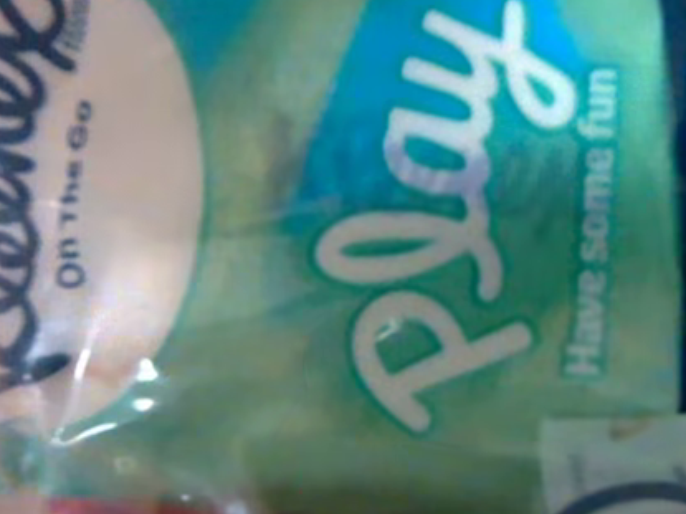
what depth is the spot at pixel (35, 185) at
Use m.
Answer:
0.120 meters
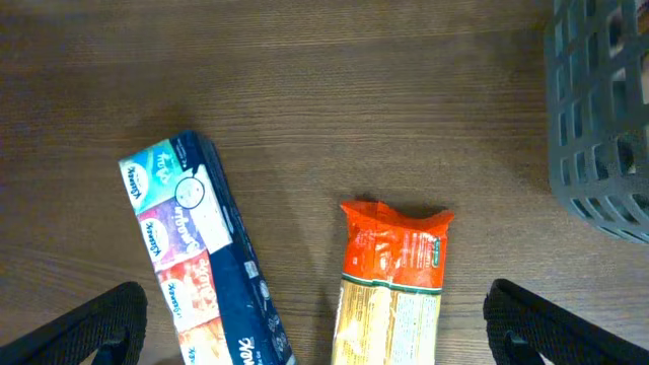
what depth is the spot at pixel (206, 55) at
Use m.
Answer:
0.361 meters
